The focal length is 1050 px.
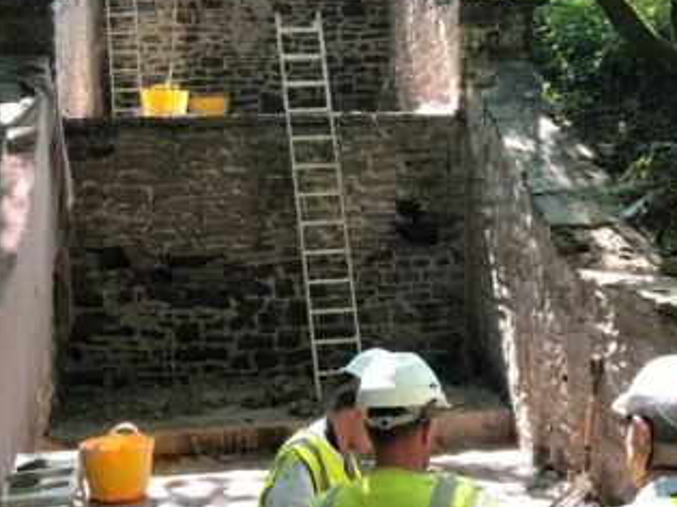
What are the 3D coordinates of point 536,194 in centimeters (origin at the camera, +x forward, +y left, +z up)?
(698, -131, 39)

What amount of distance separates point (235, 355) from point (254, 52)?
4232 millimetres

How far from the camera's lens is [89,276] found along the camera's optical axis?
27.5ft

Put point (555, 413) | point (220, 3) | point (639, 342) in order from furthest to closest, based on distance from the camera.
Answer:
point (220, 3) > point (555, 413) > point (639, 342)

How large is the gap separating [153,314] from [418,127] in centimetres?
265

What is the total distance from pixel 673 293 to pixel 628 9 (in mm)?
2827

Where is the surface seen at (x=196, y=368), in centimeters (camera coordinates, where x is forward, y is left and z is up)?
(854, 116, -94)

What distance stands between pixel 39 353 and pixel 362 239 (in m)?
2.82

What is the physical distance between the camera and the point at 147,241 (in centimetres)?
844

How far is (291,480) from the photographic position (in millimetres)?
2749

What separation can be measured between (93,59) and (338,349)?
435 cm

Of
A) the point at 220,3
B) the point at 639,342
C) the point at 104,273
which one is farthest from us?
the point at 220,3

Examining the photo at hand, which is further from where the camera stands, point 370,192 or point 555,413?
point 370,192

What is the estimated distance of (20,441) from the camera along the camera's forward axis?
6.18m

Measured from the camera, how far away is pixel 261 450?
7416mm

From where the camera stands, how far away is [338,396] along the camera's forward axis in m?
2.86

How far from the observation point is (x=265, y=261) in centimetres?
857

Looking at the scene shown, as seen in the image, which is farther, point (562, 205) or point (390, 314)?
point (390, 314)

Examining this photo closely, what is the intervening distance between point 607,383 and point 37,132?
4.09 m

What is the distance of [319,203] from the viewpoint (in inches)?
338

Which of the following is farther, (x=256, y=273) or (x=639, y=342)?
(x=256, y=273)

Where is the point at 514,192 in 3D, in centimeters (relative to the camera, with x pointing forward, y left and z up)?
(743, -124, 43)

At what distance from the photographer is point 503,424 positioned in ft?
24.9
